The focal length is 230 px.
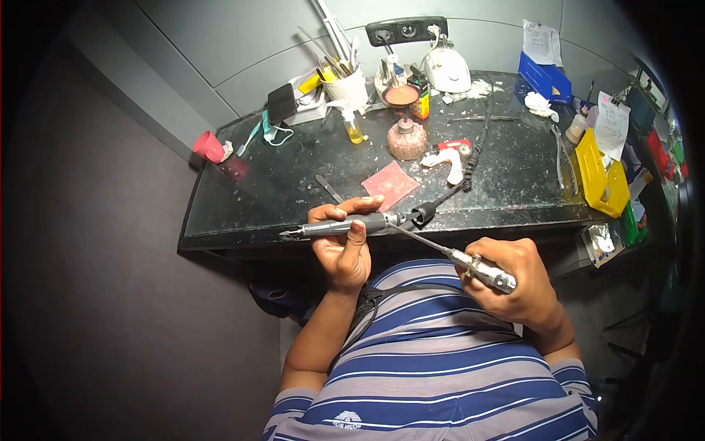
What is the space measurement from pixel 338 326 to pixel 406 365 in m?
0.147

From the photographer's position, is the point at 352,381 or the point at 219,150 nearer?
the point at 352,381

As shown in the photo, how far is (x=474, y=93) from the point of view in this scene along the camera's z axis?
1.402 ft

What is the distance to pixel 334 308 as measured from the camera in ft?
1.104

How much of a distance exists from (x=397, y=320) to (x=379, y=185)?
23.9 centimetres

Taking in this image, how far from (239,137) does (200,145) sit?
0.438 ft

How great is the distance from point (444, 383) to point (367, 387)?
8.7cm

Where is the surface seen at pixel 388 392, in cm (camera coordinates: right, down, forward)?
(4.4, 17.7, 20.3)

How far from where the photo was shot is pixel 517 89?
398 mm

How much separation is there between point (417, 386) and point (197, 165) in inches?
34.79

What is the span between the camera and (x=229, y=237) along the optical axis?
49.4cm

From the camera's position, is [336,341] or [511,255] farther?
[336,341]

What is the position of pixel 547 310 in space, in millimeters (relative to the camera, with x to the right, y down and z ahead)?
(220, 87, 165)

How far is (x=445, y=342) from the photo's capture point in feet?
0.837

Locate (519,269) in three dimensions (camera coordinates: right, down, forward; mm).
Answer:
(164, 36, 170)

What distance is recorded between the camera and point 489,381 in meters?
0.169

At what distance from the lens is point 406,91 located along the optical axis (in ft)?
1.158

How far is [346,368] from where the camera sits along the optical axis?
256 millimetres

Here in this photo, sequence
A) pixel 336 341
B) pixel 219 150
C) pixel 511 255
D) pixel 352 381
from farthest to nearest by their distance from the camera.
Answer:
pixel 219 150, pixel 336 341, pixel 352 381, pixel 511 255

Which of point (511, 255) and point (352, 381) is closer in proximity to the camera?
point (511, 255)

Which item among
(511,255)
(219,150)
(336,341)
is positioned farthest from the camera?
(219,150)

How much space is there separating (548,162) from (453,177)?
0.246 m

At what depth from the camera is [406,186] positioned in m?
0.397
